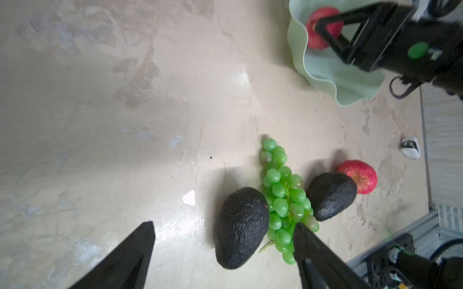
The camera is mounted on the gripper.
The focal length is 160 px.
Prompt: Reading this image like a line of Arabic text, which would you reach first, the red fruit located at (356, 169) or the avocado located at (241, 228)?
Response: the red fruit

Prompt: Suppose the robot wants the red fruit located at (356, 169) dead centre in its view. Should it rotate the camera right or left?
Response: right

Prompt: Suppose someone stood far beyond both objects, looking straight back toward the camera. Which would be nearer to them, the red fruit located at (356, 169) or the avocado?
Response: the red fruit

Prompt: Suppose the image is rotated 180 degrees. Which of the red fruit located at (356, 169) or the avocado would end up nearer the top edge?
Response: the avocado

